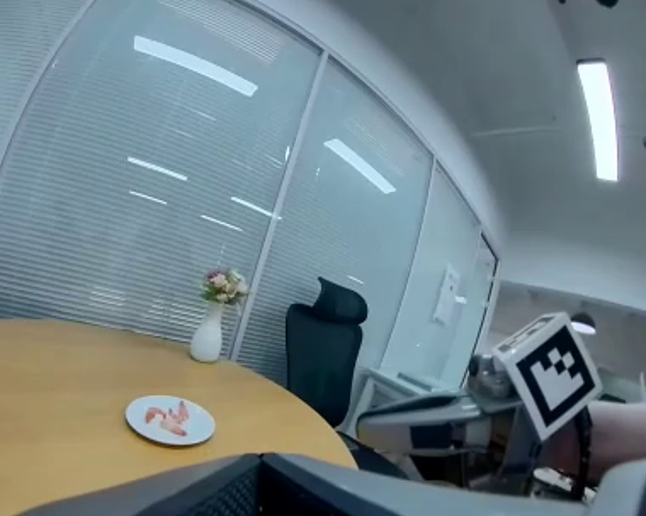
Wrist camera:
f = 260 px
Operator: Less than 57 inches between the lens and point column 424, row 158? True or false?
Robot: False.
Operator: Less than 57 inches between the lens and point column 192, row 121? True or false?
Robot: True.
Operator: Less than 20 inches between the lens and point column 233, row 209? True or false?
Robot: False.
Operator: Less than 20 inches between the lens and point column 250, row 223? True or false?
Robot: False.
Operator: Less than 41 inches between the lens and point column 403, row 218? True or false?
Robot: False.
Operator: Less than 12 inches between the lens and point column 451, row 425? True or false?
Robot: True.
